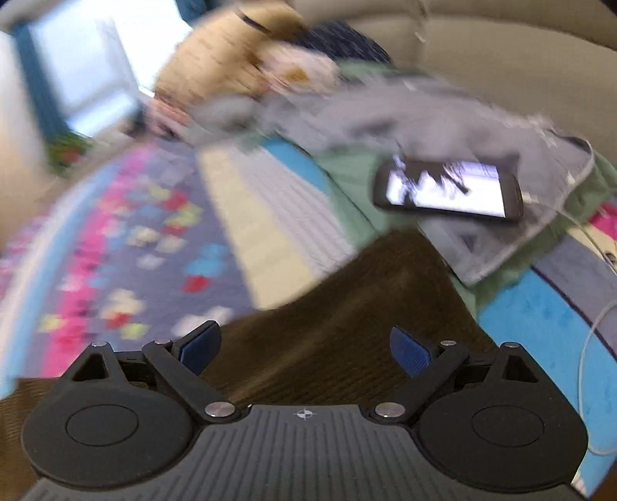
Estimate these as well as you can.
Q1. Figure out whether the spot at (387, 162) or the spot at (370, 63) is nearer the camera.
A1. the spot at (387, 162)

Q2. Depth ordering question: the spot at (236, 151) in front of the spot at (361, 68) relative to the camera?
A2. no

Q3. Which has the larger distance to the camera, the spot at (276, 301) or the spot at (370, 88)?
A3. the spot at (370, 88)

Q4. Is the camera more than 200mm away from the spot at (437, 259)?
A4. yes

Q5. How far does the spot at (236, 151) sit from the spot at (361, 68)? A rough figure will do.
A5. 418mm

